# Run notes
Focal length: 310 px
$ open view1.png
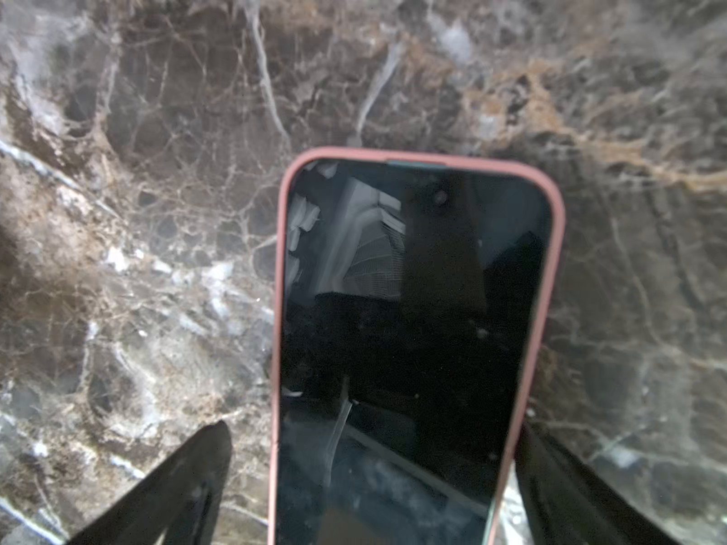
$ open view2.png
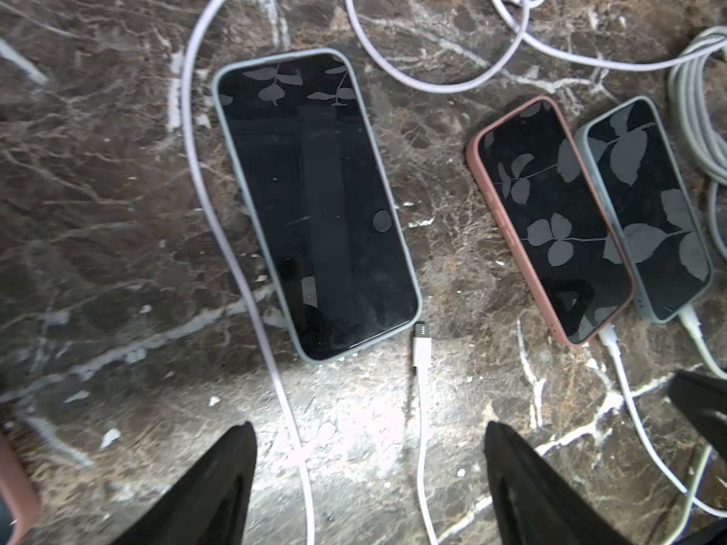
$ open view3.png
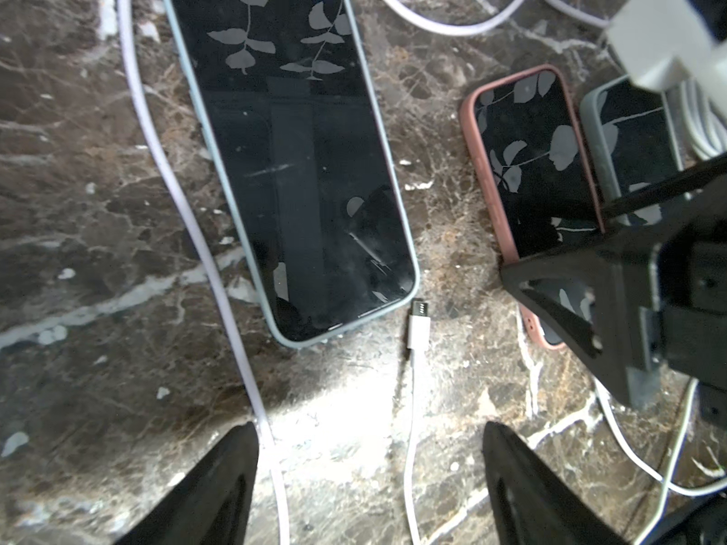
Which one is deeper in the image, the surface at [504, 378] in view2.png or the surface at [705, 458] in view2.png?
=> the surface at [705, 458] in view2.png
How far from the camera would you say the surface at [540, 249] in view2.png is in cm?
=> 19.7 cm
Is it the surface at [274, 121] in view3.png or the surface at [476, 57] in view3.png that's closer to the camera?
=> the surface at [274, 121] in view3.png
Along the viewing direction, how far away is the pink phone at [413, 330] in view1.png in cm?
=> 9.0 cm
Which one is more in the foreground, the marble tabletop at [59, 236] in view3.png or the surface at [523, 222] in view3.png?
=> the marble tabletop at [59, 236] in view3.png
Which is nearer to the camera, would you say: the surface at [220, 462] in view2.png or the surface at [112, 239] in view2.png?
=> the surface at [220, 462] in view2.png
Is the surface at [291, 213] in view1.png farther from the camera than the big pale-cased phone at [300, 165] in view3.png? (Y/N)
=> N
